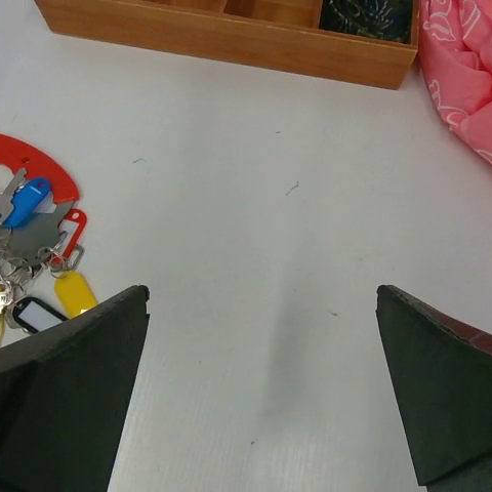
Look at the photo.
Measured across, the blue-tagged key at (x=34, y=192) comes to 2.0 cm.
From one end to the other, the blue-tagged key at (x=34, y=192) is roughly 4.8 cm.
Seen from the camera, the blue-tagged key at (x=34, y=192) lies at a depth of 31.6 cm.
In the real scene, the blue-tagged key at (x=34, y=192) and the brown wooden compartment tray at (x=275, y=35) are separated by 24.0 cm, point to point.
